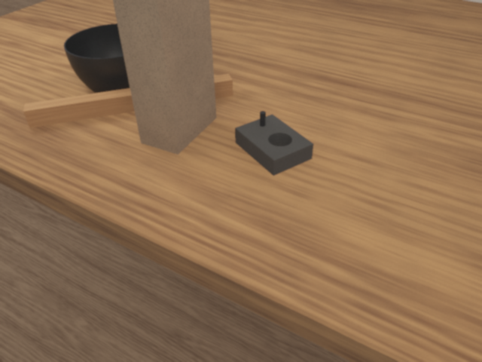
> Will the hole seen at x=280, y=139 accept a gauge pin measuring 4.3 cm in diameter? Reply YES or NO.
NO
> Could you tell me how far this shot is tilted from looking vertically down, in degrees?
Around 50 degrees
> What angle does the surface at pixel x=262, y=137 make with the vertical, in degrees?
Around 90 degrees
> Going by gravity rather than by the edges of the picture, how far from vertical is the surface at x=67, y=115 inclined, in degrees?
Around 0 degrees
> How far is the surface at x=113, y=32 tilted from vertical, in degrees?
Around 4 degrees
